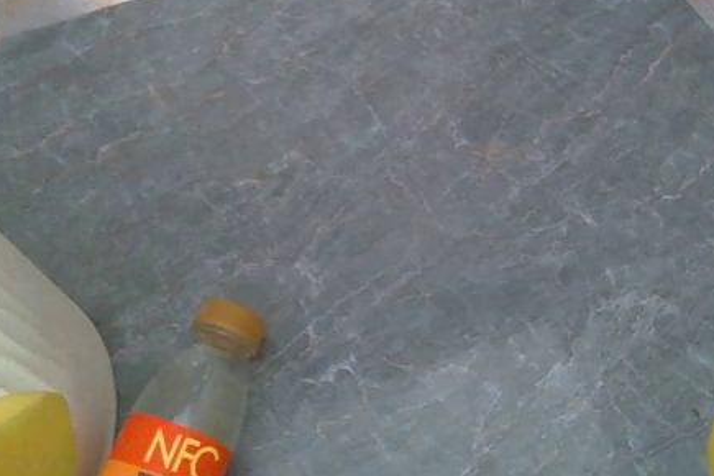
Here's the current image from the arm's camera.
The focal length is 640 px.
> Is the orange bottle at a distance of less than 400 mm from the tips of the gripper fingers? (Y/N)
Y
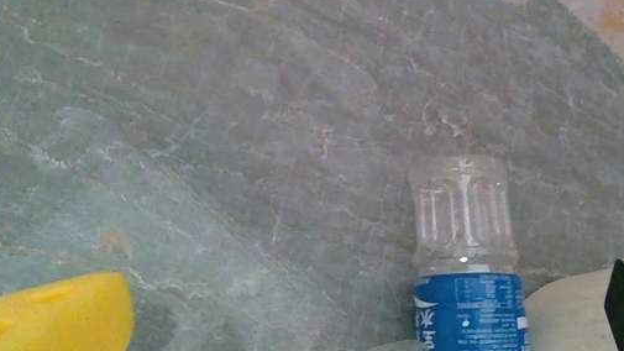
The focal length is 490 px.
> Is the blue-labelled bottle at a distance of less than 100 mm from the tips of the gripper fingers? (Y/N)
N
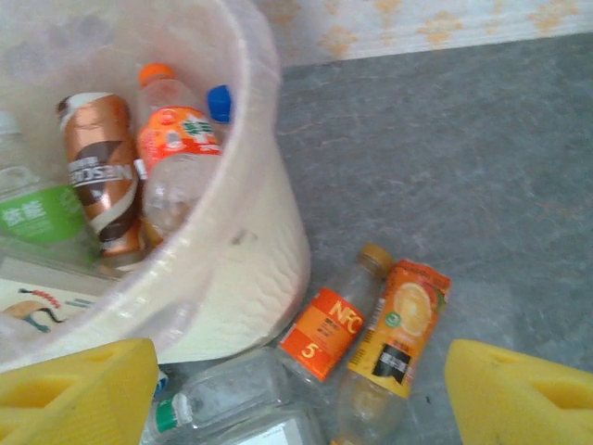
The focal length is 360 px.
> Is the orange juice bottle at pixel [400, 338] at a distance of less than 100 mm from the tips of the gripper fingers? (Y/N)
N
